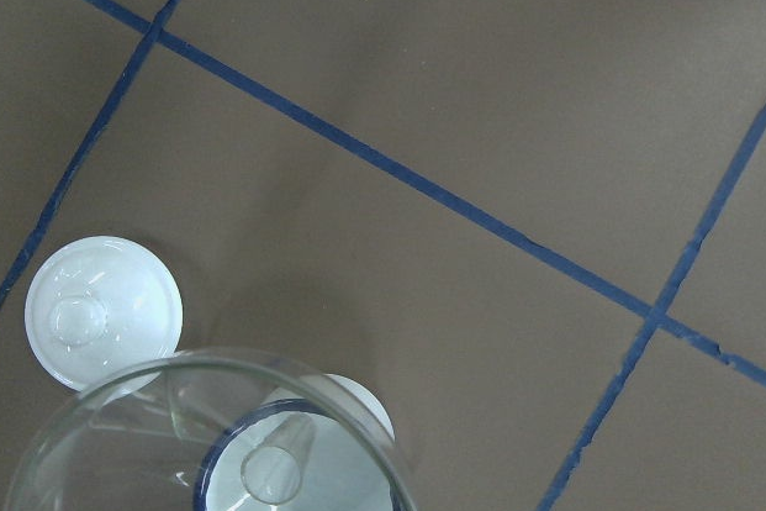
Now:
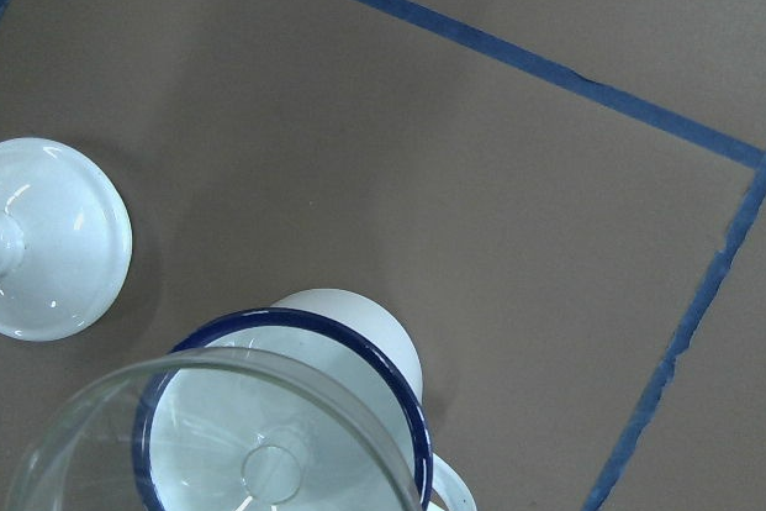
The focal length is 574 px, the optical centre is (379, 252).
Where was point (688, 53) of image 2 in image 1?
[604, 232]
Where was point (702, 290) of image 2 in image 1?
[603, 401]
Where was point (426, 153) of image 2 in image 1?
[414, 281]
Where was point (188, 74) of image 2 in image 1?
[241, 202]
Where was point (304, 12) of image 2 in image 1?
[334, 169]
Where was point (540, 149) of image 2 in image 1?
[496, 287]
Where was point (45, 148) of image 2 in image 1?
[124, 246]
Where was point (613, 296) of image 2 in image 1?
[540, 400]
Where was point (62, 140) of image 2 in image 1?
[135, 240]
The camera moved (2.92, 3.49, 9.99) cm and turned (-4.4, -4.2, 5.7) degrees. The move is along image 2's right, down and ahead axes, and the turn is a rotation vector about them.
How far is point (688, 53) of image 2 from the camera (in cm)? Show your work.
In image 1: (604, 232)
Lens distortion: small
With the camera's turn undone = (604, 232) rotated by (4.4, 4.2, -5.7) degrees = (650, 161)
Parallax in y = 161 - 53 = 108 px
Pixels from centre = 161 - 252 = -91 px
Depth = (focal length * move down - pixels from centre * move ahead) / parallax = (574 * 3.49 - (-91) * 9.99) / 108 = (2003.26 - (-909.09)) / 108 = 2912.35 / 108 = 27.0 cm
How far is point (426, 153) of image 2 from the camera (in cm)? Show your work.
In image 1: (414, 281)
Lens distortion: small
With the camera's turn undone = (414, 281) rotated by (4.4, 4.2, -5.7) degrees = (457, 231)
Parallax in y = 231 - 153 = 78 px
Pixels from centre = 231 - 252 = -21 px
Depth = (focal length * move down - pixels from centre * move ahead) / parallax = (574 * 3.49 - (-21) * 9.99) / 78 = (2003.26 - (-209.79)) / 78 = 2213.05 / 78 = 28.4 cm
